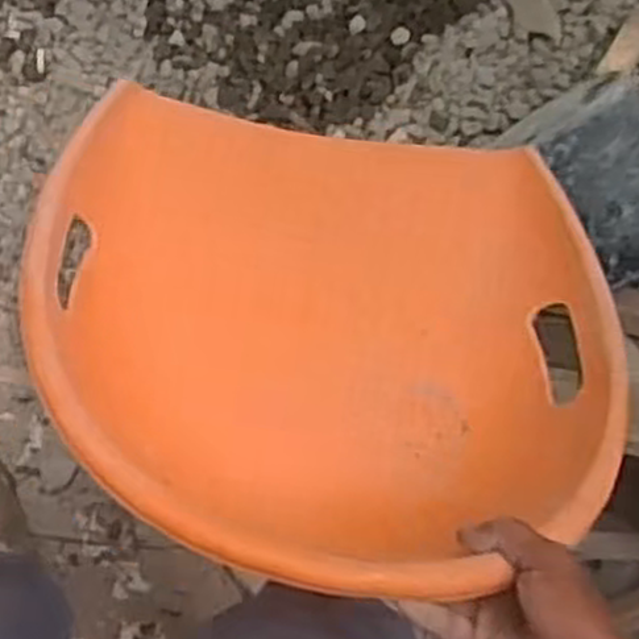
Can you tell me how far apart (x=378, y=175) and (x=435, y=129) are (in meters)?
0.559

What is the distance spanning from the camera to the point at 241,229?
0.788m

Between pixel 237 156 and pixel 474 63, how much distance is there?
2.207 feet

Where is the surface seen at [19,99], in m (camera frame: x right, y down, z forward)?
(-0.417, -0.306, 1.335)

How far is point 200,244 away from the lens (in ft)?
2.541

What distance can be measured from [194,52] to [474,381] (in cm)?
79.4

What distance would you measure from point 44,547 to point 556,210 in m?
0.859

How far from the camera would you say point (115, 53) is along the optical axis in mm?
1344

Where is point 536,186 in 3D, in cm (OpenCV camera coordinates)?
(17.0, -10.7, 82.1)

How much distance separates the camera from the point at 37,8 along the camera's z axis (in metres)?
1.316

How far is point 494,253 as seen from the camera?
31.71 inches

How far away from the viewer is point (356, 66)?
1.355 m

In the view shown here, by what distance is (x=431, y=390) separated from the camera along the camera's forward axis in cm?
78.0

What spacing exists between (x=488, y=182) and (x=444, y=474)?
0.238m

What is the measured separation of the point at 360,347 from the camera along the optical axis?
30.53 inches

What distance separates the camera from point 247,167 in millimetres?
805

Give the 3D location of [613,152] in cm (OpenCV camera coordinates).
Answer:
(32.5, -19.0, 116.8)
